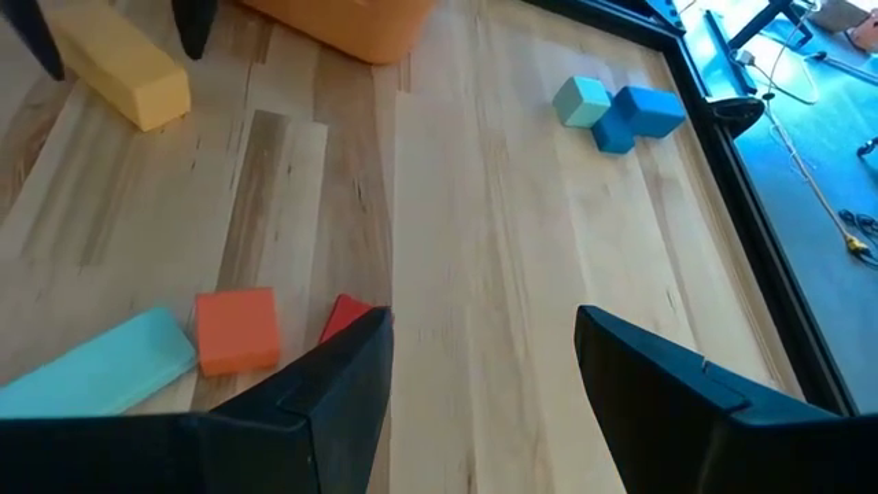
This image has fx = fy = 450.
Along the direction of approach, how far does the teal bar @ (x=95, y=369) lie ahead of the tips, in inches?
2 in
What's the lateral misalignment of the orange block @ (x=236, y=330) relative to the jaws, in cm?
10 cm left
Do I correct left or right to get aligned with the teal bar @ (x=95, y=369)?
left
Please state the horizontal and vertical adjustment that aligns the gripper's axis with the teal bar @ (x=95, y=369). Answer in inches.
6 in left, 2 in down
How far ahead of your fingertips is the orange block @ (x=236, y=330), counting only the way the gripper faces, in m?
0.06 m
